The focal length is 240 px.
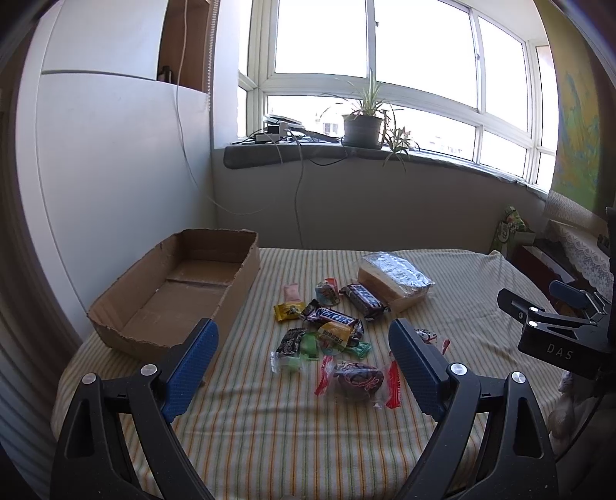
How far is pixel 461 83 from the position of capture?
1.09 meters

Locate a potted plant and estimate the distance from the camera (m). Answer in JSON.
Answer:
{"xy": [363, 126], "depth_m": 0.678}

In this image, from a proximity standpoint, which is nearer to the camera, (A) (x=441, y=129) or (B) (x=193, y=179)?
(B) (x=193, y=179)

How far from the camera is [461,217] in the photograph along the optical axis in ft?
2.56

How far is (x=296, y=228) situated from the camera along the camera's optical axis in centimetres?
81.1

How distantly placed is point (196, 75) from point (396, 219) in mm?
861

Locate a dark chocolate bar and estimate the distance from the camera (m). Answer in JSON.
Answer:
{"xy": [363, 297], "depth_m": 0.316}

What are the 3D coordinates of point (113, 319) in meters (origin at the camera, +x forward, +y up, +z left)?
(0.234, -0.088, 0.255)

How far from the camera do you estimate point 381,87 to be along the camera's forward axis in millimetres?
1172

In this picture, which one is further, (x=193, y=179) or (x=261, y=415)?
(x=193, y=179)

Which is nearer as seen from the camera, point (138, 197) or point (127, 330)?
point (127, 330)

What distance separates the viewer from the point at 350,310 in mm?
321

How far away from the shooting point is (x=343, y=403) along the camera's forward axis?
194 millimetres

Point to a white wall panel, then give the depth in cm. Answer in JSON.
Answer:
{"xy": [116, 184], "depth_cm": 30.6}

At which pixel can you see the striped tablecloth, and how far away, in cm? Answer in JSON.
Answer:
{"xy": [293, 422], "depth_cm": 17.6}

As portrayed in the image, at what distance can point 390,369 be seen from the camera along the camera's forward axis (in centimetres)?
21.4

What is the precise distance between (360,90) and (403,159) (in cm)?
85.9

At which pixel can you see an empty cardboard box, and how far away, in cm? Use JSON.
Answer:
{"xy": [181, 292], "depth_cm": 33.3}

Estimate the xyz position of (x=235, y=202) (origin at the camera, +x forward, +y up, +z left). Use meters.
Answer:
(0.782, 0.183, 0.234)

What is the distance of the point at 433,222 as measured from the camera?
2.603 feet

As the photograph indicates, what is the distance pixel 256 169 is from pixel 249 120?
776mm

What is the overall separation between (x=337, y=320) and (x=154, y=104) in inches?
21.82
